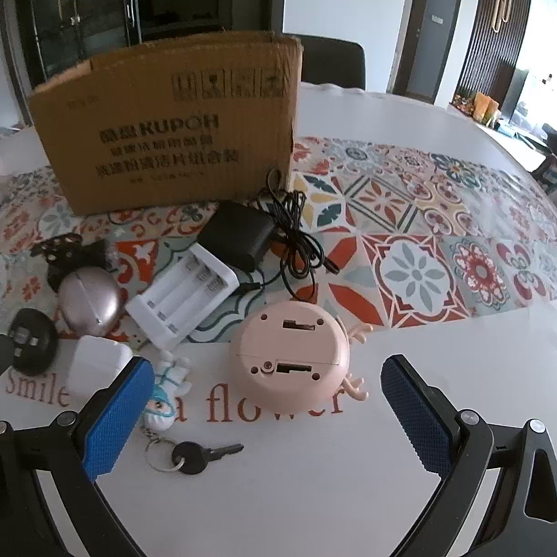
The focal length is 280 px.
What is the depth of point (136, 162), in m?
0.209
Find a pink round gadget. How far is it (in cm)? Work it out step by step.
Pixel: (289, 352)
Edge pixels: (231, 353), (349, 361)
Size in pixels = √((349 − 231)² + (361 − 353)²) = 118 px
Physical size ≈ 6.6 cm
Depth = focal length × physical size / size in pixels = 280 × 6.6 / 118 = 15.7 cm
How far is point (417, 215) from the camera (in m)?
0.273
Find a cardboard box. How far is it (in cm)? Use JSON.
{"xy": [193, 117], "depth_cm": 18.2}
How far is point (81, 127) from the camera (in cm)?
16.7
